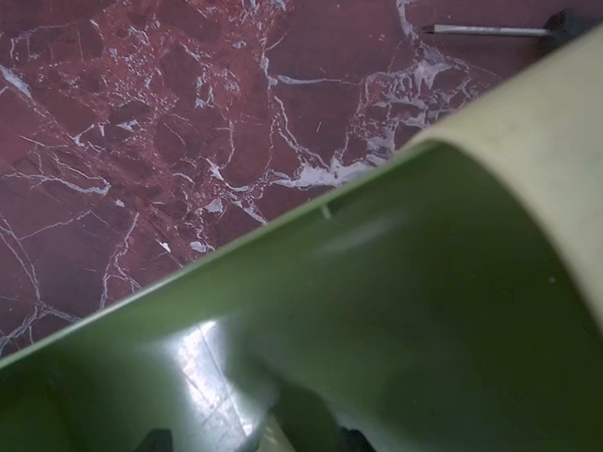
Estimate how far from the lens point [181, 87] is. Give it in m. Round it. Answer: Roughly 0.27 m.
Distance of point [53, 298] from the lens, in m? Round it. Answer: Roughly 0.27 m.
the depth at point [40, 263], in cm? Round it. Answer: Roughly 27 cm.
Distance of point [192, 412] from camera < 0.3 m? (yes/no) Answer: Yes.
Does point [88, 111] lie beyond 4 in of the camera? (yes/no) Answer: Yes.
